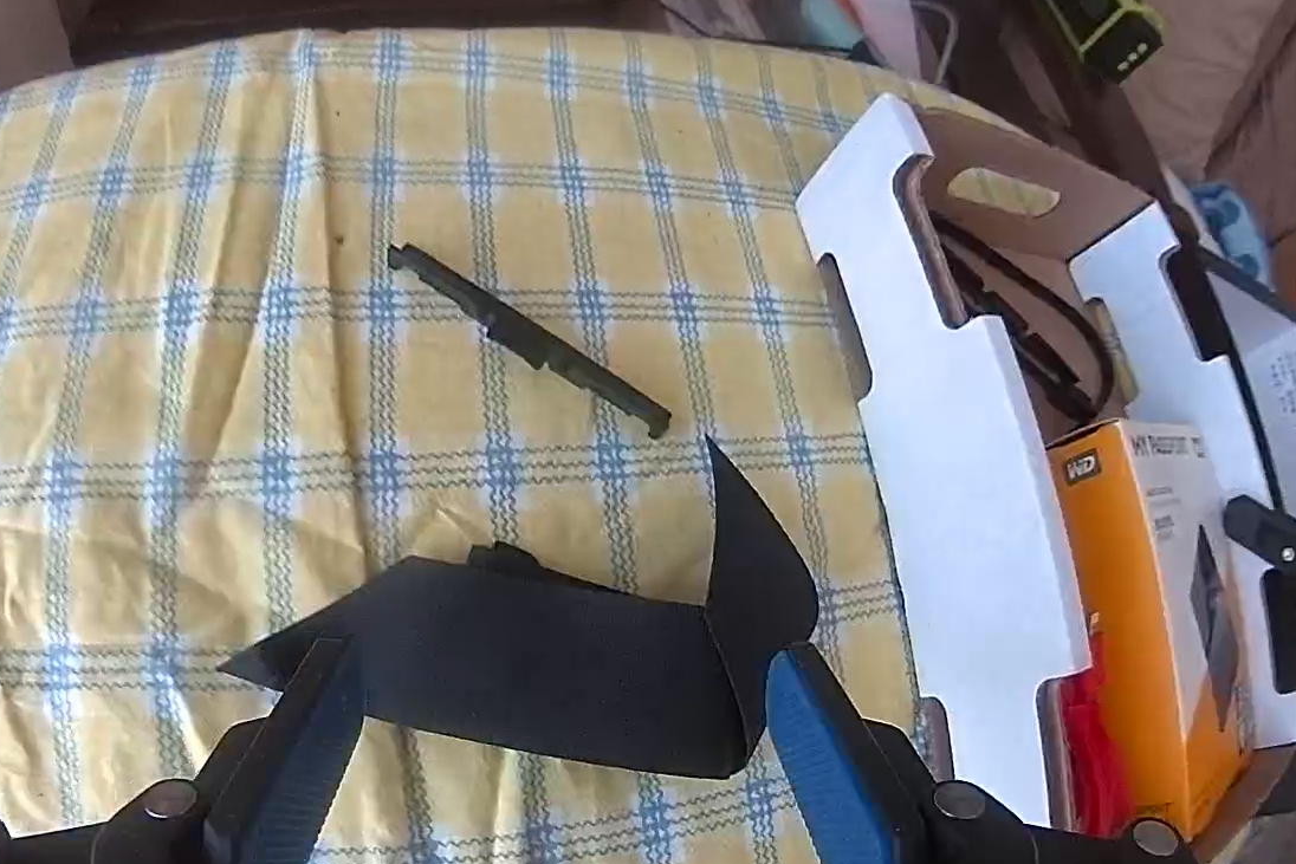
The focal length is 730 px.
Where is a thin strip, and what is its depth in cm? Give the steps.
Location: (529, 339)
Edge pixels: (389, 248), (666, 433)
Size in the image = √((666 − 389)² + (433 − 248)²) = 333 px
Real size ≈ 9.2 cm
Distance from the camera = focal length × real size / size in the image = 730 × 9.2 / 333 = 20.2 cm
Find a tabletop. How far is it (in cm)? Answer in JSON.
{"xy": [38, 416], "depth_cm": 15.6}
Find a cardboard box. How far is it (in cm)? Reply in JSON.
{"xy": [948, 463], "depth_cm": 17.9}
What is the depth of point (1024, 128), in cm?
52.5
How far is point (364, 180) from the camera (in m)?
0.201
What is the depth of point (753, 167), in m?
0.243
